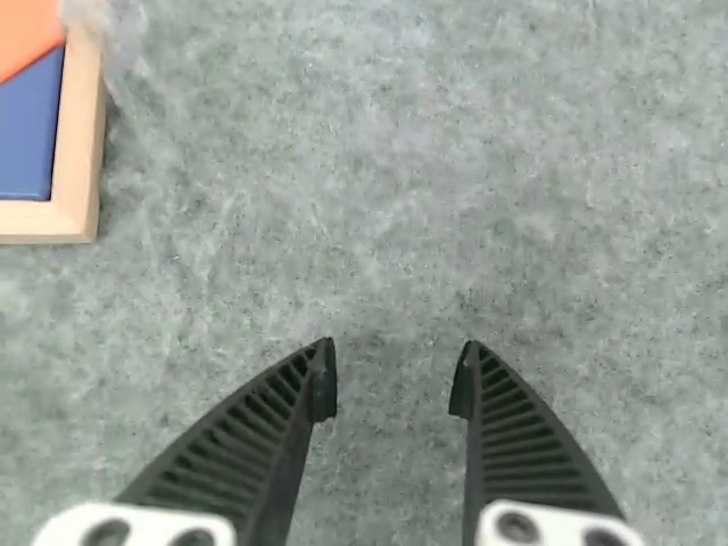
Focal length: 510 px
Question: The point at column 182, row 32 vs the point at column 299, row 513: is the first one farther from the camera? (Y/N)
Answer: Y

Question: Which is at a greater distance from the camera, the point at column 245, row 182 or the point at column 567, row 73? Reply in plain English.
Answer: The more distant is the point at column 567, row 73.

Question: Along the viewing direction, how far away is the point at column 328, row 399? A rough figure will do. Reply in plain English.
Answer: The camera is 120 millimeters from the point at column 328, row 399.

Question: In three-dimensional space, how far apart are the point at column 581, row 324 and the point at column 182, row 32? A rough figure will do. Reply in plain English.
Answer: Roughly 167 millimeters in a straight line.

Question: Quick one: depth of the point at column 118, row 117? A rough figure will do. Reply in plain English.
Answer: Looks like 160 millimeters.

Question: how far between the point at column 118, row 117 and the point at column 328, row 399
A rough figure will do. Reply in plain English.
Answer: It comes to 111 millimeters.

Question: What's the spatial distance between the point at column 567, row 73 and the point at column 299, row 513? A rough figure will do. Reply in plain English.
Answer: Roughly 183 millimeters.

